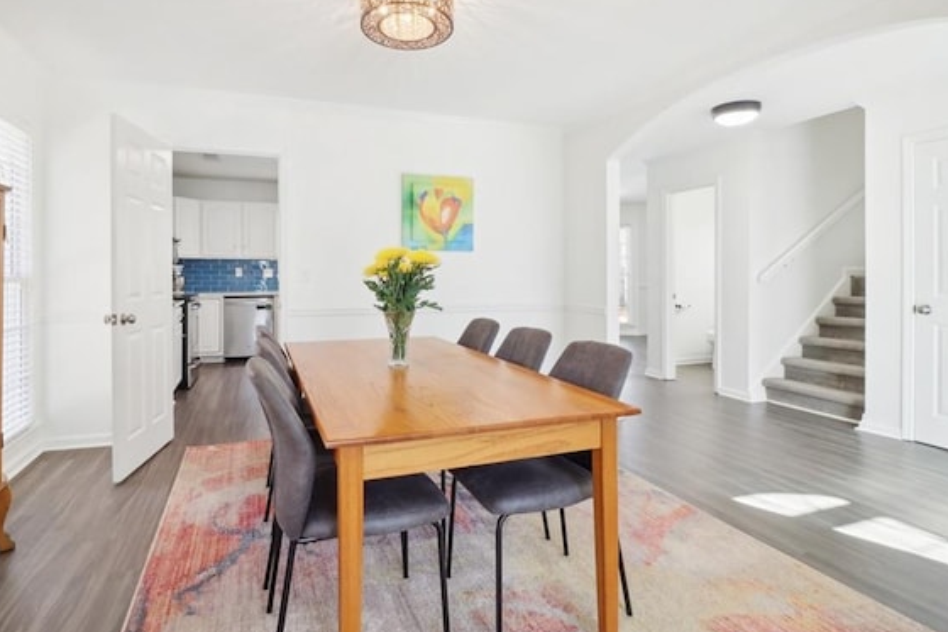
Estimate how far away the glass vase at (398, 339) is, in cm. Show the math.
Endpoints: (398, 311), (398, 367)
Real size: about 25.9 cm
Size in the image = 367 - 311 = 56 px
Focal length: about 500 px
Depth = focal length * real size / size in the image = 500 * 25.9 / 56 = 231.2 cm
